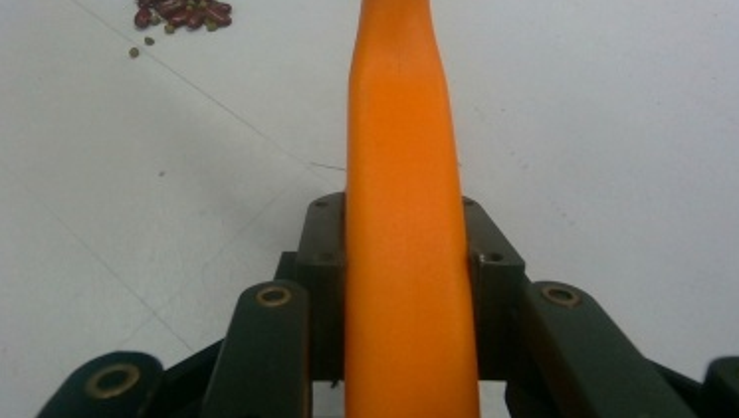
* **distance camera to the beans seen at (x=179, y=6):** 249 mm
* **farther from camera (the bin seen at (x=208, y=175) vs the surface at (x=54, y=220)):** no bin in view
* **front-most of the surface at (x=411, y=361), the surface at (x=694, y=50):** the surface at (x=411, y=361)
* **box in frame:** no
